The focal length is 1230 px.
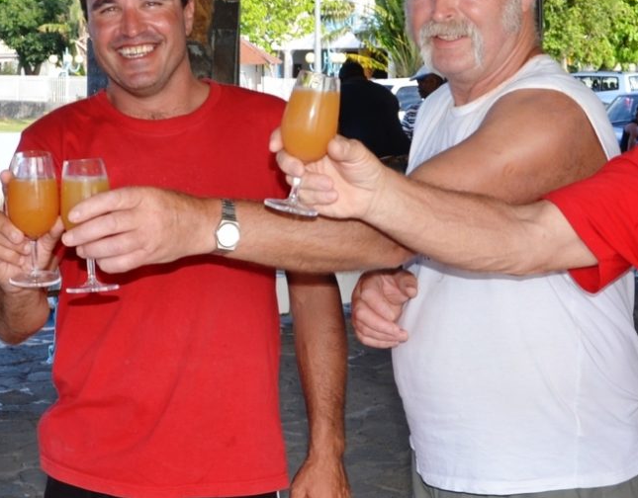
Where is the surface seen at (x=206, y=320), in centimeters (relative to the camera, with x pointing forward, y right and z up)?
(291, -27, -17)

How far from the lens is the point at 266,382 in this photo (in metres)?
2.97

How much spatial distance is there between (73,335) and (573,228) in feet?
4.06

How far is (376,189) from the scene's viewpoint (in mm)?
2226

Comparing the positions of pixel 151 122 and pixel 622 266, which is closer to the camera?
pixel 622 266

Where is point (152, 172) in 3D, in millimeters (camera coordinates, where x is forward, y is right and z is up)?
(2974, -405, 187)

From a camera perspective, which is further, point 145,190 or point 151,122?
point 151,122

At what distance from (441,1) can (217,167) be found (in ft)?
2.23

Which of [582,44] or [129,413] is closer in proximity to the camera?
[129,413]

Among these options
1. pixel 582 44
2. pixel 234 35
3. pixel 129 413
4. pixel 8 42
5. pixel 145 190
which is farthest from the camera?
pixel 8 42

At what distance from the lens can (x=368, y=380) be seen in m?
8.09

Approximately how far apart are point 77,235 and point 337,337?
1193mm

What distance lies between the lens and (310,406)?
10.5 ft

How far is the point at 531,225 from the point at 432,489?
895 millimetres

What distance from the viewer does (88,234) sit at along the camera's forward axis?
2180 millimetres

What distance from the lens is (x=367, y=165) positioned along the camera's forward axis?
7.23ft

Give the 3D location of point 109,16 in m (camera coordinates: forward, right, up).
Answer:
(3.05, -0.53, 0.59)

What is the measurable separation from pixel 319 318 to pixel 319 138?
0.96 meters

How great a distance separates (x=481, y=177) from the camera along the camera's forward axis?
104 inches

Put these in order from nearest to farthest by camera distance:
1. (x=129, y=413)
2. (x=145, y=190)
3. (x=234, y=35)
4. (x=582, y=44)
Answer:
(x=145, y=190) < (x=129, y=413) < (x=234, y=35) < (x=582, y=44)

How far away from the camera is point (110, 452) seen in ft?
9.29

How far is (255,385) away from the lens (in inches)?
116

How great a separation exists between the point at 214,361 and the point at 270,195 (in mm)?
444
